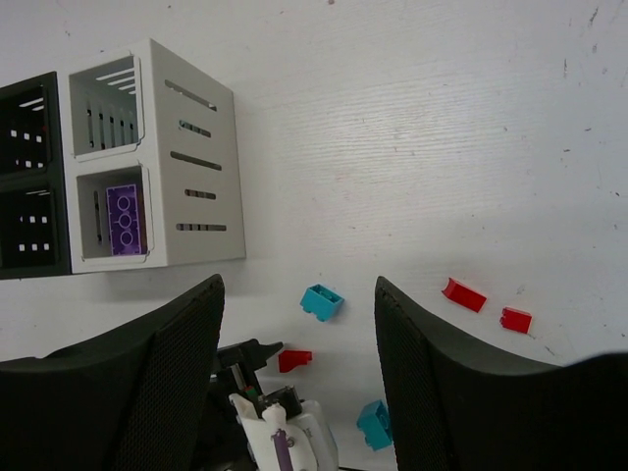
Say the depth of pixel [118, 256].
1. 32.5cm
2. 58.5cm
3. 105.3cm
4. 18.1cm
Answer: 1
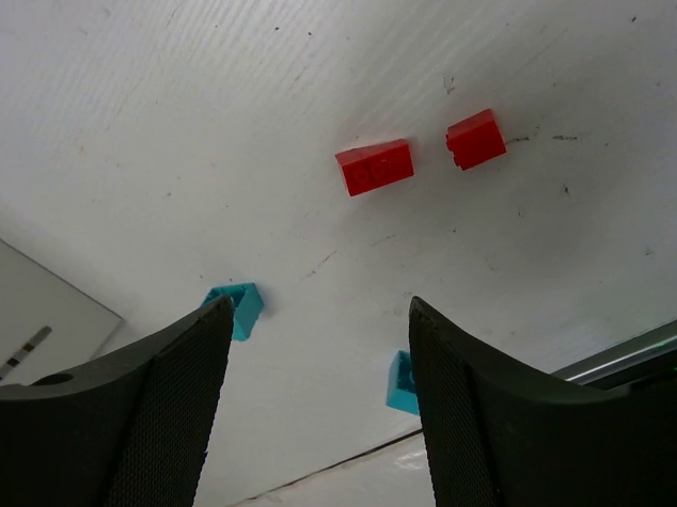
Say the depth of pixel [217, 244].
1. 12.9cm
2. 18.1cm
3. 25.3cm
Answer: 3
